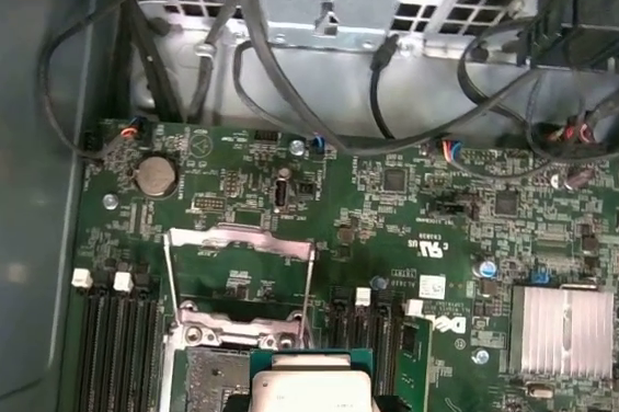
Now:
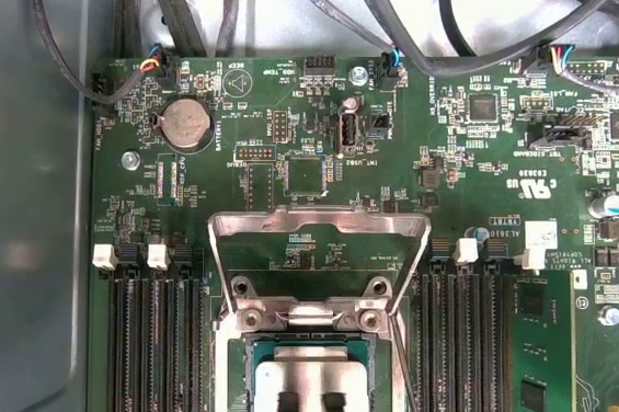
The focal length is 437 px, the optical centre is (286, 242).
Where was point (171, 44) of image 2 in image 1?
[152, 106]
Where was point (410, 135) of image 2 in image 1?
[334, 198]
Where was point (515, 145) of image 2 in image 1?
[418, 212]
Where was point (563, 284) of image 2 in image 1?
[427, 329]
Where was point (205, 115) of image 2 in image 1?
[171, 171]
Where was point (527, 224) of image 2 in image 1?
[422, 277]
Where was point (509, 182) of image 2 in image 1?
[410, 242]
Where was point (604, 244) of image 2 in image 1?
[481, 298]
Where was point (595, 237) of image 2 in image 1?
[475, 292]
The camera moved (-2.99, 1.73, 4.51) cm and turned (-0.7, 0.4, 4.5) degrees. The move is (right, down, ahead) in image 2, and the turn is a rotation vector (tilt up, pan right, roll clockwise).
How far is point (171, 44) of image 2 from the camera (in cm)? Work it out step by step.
Same point in image 1: (152, 106)
Lens distortion: small
Corrected for the turn = (152, 106) rotated by (0.7, -0.4, -4.5) degrees = (138, 111)
Disparity in y = 111 − 44 = 67 px
Pixels from centre = 111 − 242 = -131 px
Depth = (focal length × move down − pixels from centre × move ahead) ÷ disparity = (437 × 1.73 − (-131) × 4.51) ÷ 67 = (756.01 − (-590.81)) ÷ 67 = 1346.82 ÷ 67 = 20.1 cm
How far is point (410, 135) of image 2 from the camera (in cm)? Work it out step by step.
Same point in image 1: (334, 198)
Lens distortion: small
Corrected for the turn = (334, 198) rotated by (0.7, -0.4, -4.5) degrees = (327, 189)
Disparity in x = 327 − 410 = -83 px
Pixels from centre = 327 − 286 = 41 px
Depth = (focal length × move right − pixels from centre × move ahead) ÷ disparity = (437 × (-2.99) − 41 × 4.51) ÷ (-83) = (-1306.63 − 184.91) ÷ (-83) = -1491.54 ÷ (-83) = 18.0 cm
